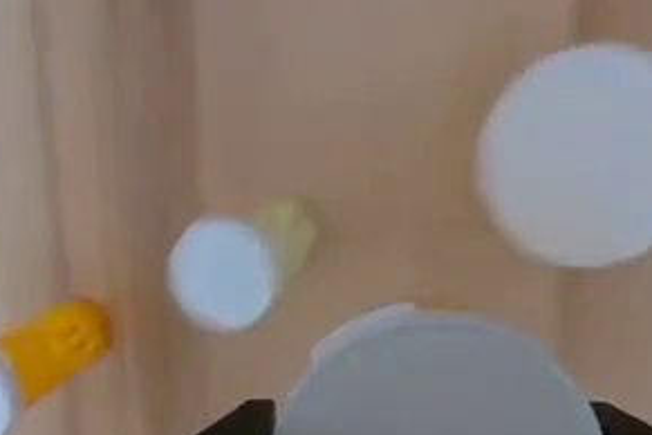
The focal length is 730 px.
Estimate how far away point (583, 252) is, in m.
0.152
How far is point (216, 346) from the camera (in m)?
0.243
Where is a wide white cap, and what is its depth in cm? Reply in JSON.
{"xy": [222, 276], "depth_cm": 16.9}
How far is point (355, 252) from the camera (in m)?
0.228
